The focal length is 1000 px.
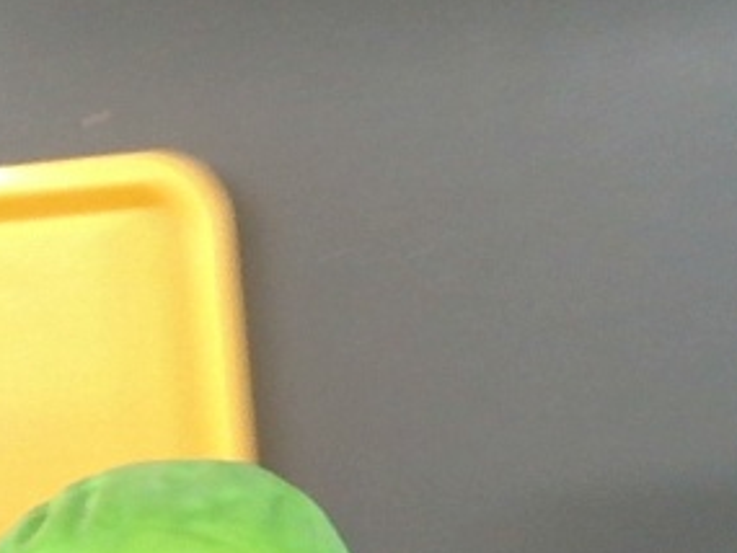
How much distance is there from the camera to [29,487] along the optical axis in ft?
1.581

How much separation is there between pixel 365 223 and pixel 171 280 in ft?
0.325

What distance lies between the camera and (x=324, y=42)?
1.634 ft

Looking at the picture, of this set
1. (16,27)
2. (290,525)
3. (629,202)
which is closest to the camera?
(290,525)

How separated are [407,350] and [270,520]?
0.359 meters

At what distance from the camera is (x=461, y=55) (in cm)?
50.6

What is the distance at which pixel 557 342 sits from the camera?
1.682 feet

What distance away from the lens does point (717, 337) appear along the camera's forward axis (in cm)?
52.1

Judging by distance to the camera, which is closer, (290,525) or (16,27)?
(290,525)

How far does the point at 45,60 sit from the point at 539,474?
31.9 cm

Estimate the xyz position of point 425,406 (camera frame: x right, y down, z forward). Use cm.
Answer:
(2.7, 6.5, 50.5)

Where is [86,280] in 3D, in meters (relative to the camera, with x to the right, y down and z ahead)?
(-0.140, 0.002, 0.484)

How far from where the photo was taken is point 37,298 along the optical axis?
18.96 inches

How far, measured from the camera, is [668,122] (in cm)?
51.7

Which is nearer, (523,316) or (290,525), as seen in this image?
(290,525)

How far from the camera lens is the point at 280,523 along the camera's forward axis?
0.147 m

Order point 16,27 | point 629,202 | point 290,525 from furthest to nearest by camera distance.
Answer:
1. point 629,202
2. point 16,27
3. point 290,525

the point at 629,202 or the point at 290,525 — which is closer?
the point at 290,525

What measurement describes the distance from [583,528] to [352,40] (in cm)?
26.7

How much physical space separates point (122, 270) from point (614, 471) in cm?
26.3

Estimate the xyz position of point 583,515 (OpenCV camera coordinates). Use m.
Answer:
(0.105, 0.120, 0.515)

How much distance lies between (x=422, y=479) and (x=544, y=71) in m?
0.208

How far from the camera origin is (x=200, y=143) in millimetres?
492
